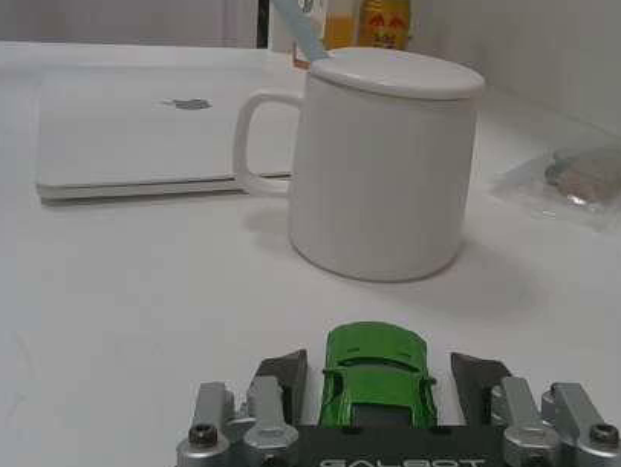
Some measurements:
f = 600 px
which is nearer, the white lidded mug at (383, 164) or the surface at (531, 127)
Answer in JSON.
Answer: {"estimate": "white lidded mug at (383, 164)"}
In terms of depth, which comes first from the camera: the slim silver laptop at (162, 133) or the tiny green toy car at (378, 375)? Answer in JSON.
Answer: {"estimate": "tiny green toy car"}
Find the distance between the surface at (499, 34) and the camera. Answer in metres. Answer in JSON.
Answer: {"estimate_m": 0.722}
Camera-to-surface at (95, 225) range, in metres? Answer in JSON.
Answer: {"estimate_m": 0.320}
